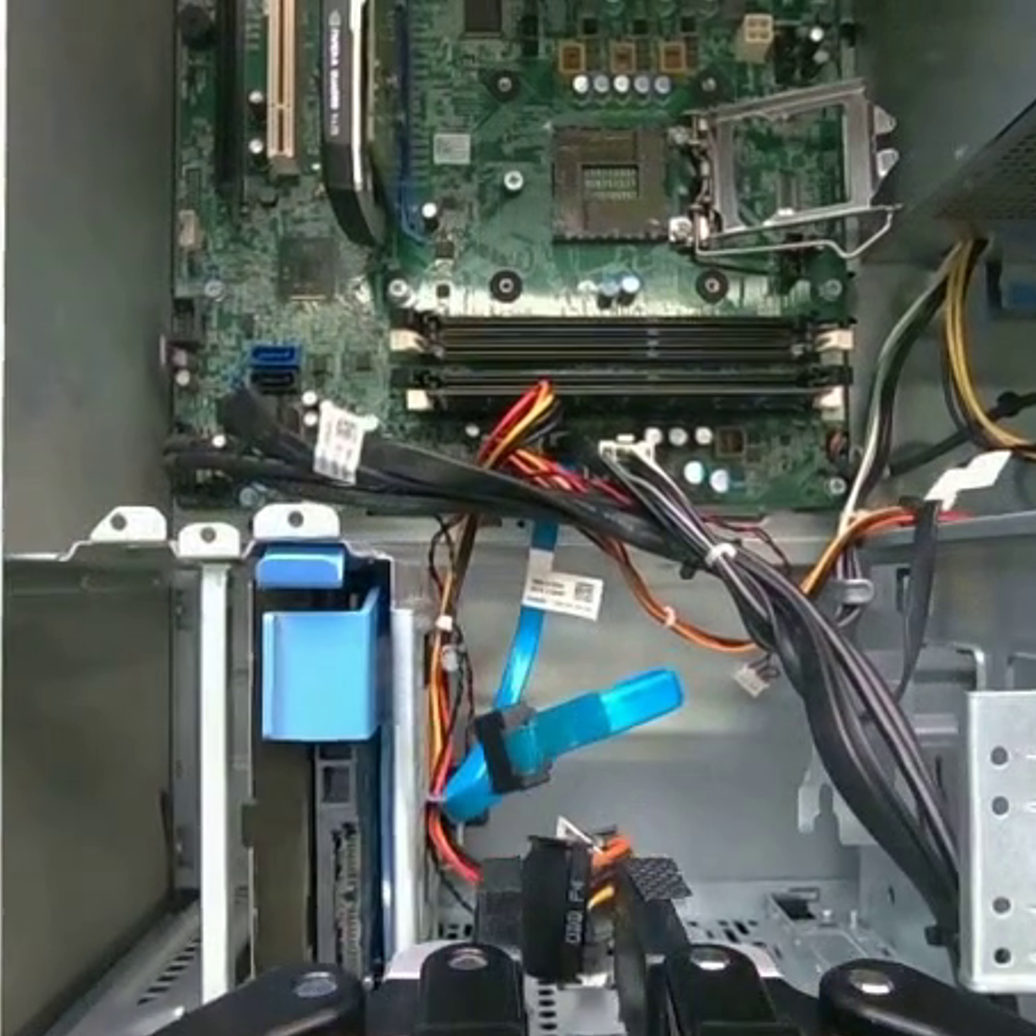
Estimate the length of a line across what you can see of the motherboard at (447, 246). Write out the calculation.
Physical size ≈ 24.1 cm
Edge pixels: (176, 241), (844, 254)
Apparent size = √((844 - 176)² + (254 - 241)²) = 668 px
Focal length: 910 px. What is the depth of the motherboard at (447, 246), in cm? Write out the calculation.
Distance from the camera = focal length · physical size / apparent size = 910 · 24.1 / 668 = 32.8 cm
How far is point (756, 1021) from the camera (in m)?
0.10
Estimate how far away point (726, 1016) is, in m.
0.10
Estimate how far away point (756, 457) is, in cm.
32.7
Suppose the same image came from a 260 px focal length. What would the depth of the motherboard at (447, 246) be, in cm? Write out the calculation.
Distance from the camera = focal length · physical size / apparent size = 260 · 24.1 / 668 = 9.4 cm
